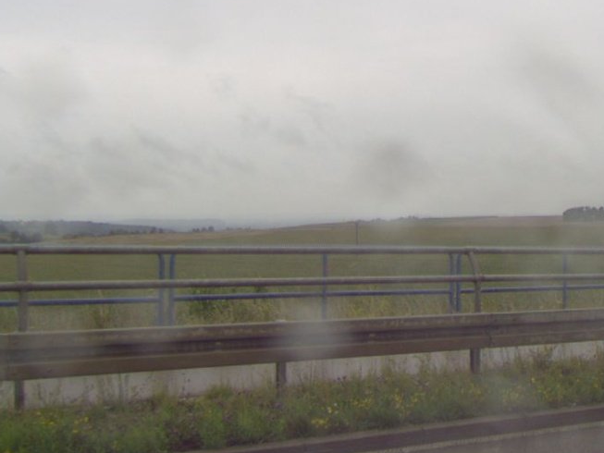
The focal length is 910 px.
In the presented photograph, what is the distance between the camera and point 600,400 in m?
7.82

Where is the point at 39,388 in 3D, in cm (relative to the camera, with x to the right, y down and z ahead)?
(-184, 111, 665)

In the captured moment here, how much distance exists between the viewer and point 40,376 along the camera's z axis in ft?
22.2

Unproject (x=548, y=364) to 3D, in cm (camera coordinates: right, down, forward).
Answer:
(240, 129, 865)

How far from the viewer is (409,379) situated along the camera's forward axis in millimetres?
7964

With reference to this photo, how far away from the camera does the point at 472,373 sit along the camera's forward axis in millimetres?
8052

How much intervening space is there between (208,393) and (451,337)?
2.09 meters

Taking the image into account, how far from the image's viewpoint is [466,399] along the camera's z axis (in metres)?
7.45

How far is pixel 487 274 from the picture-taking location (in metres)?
8.32

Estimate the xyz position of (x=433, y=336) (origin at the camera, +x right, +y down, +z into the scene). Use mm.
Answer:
(1130, 910, 7712)

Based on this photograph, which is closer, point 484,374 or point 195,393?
point 195,393

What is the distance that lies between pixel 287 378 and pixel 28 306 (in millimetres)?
3886

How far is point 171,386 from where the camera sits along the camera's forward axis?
7.32m

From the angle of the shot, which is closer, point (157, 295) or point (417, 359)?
point (417, 359)

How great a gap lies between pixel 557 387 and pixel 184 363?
3.27m

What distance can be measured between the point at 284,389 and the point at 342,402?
1.91 feet

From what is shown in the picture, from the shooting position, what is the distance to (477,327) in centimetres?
793

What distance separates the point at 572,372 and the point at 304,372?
2.64 m

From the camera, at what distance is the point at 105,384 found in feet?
23.7

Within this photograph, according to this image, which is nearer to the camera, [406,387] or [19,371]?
[19,371]

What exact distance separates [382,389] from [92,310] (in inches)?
168

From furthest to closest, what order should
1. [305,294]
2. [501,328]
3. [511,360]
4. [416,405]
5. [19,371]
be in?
[305,294] → [511,360] → [501,328] → [416,405] → [19,371]

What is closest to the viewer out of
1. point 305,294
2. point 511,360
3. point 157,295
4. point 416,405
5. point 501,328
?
point 416,405
